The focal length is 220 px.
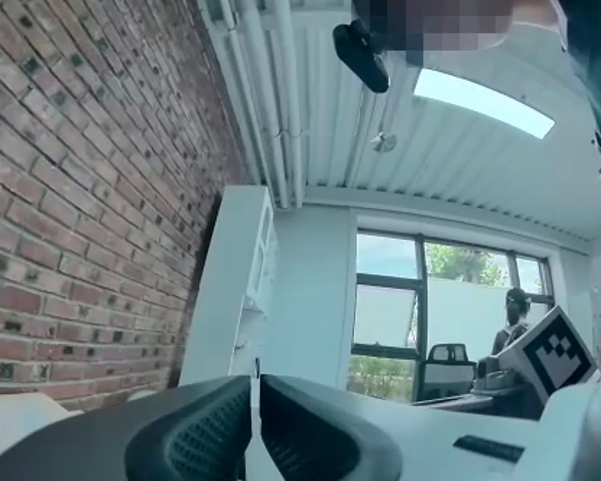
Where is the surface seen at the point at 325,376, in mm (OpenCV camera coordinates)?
(296, 1333, 1948)

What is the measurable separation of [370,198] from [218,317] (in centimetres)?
241.9

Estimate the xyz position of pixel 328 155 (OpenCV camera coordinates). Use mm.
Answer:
(327, -947, 2435)

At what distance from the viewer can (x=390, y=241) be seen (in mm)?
3028

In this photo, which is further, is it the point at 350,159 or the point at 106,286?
the point at 350,159

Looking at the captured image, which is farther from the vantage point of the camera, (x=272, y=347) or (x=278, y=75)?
(x=272, y=347)

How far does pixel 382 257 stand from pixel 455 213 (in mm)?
1213

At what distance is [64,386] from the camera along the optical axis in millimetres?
302

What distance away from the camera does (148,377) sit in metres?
0.688

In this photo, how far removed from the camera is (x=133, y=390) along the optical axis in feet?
1.928

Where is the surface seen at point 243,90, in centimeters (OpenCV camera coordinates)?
(-35.7, -107.3, 138.3)

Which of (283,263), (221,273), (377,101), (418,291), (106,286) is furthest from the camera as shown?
(418,291)

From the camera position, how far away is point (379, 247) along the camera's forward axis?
9.750 ft

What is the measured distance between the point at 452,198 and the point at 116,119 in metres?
3.513

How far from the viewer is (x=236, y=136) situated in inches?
64.53

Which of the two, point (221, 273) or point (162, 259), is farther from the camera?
point (221, 273)

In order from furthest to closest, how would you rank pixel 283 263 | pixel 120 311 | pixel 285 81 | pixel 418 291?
1. pixel 418 291
2. pixel 283 263
3. pixel 285 81
4. pixel 120 311

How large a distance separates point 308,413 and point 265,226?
4.402 feet

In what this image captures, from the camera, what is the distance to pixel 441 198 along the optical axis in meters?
2.857

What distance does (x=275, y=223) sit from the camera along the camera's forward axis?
2610 mm

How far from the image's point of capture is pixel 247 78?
1319 mm

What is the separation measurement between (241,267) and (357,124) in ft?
5.994

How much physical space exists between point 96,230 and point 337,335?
2.199 metres
